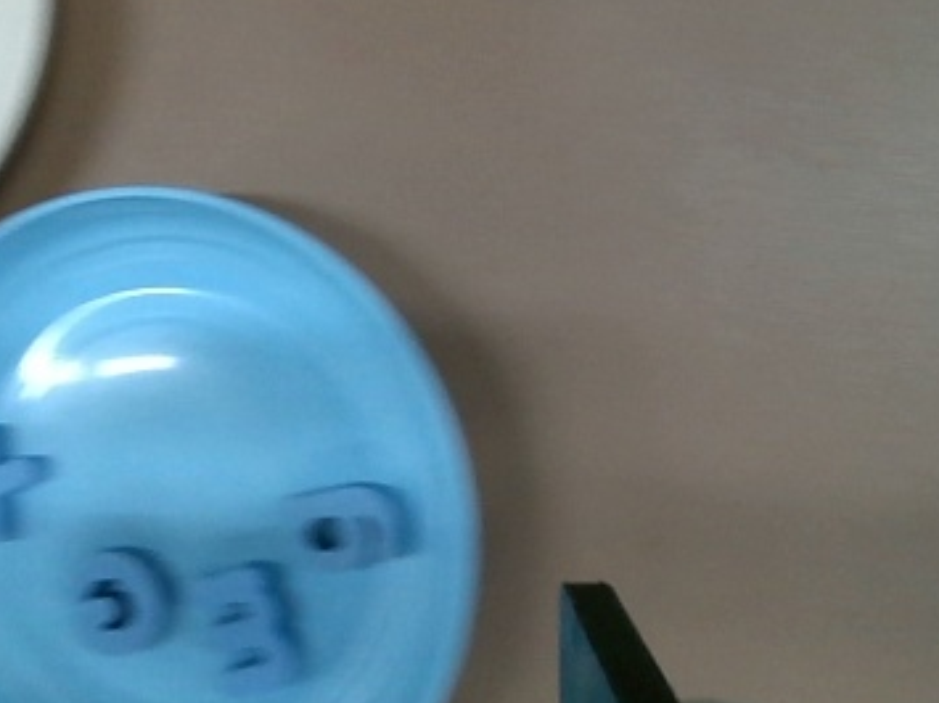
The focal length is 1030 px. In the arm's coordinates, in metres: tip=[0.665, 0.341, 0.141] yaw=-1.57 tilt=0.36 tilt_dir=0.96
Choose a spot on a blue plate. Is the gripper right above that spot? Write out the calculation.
Blue plate: pixel (149, 426)
Going straight down, the gripper lands at: (424, 473)
Error right in the image: about -0.088 m
Error up in the image: about 0.011 m
Image right, in the arm's axes = (cos(yaw), sin(yaw)) = (cos(-1.57), sin(-1.57)) = (0.001, -1.000)
Image up, in the arm's axes = (-sin(yaw), cos(yaw)) = (1.000, 0.001)
Move = error right * image right + error up * image up = -0.088 * (0.001, -1.000) + 0.011 * (1.000, 0.001) = (0.011, 0.088) m
Target = tip + move = (0.665, 0.341) + (0.011, 0.088) = (0.676, 0.429) m
Distance to move = sqrt(0.011^2 + 0.088^2) = 0.089 m
Lined up (within 0.02 m)? 0.089 >= 0.02, so no
